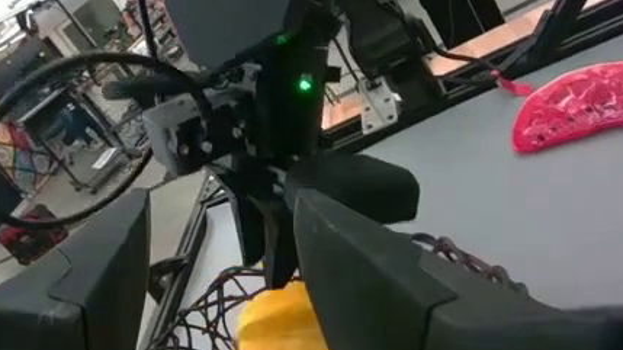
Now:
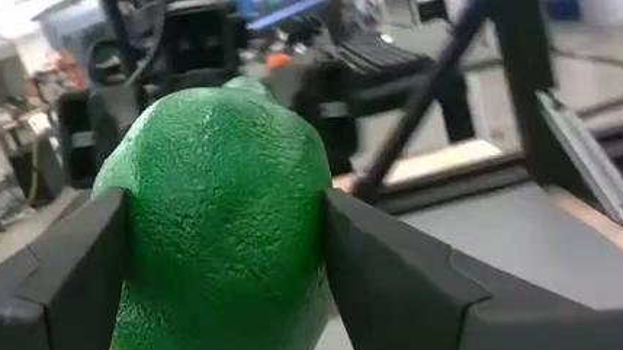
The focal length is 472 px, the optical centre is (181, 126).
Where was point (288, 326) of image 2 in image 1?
moved
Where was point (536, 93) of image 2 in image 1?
out of view
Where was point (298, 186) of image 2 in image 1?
moved
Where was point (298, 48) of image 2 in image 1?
out of view
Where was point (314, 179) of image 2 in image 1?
moved
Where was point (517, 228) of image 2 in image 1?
out of view
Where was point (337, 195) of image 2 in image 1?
on the gripper
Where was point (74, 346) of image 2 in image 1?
on the gripper
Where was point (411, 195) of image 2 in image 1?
[616, 14]
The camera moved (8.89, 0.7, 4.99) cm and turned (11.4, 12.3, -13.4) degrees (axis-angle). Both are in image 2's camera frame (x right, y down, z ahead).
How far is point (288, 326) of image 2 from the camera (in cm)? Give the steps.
Same point in image 1: it moved, so can't triangulate
Estimated depth ≈ 9.9 cm
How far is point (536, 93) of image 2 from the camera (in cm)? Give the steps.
Same point in image 1: out of view, so can't triangulate
Estimated depth ≈ 49.6 cm
